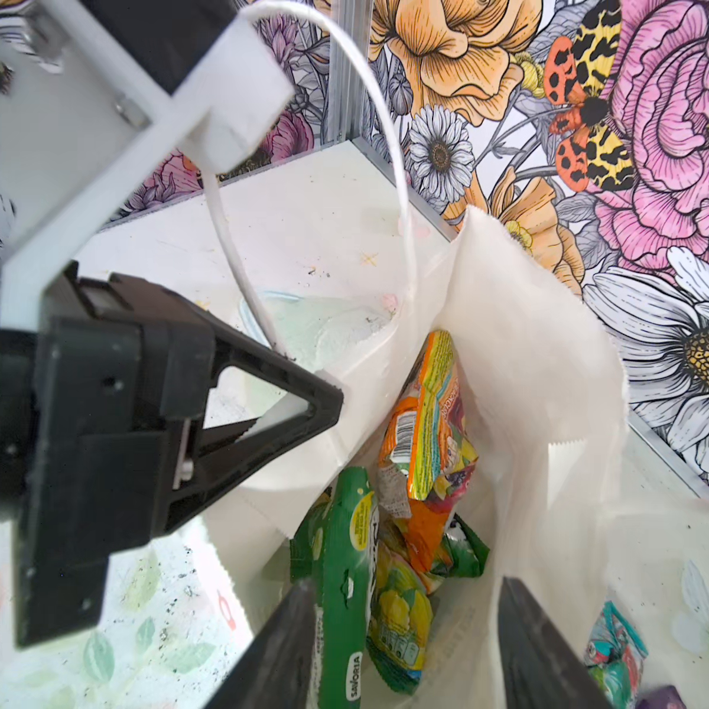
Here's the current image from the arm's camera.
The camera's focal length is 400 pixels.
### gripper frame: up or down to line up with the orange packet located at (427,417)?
The gripper should go down.

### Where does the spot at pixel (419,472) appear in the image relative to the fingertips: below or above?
The spot at pixel (419,472) appears above the fingertips in the image.

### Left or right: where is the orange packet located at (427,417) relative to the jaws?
The answer is right.

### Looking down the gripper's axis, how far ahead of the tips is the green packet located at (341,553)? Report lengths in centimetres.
Approximately 10 cm.

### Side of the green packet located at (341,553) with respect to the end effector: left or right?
Left!

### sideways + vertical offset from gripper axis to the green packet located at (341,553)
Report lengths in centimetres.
You'd move 3 cm left and 10 cm down.

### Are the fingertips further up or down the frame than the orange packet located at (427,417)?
In the frame, the fingertips appear further down.

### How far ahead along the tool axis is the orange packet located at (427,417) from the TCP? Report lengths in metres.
0.16 m in the pointing direction.

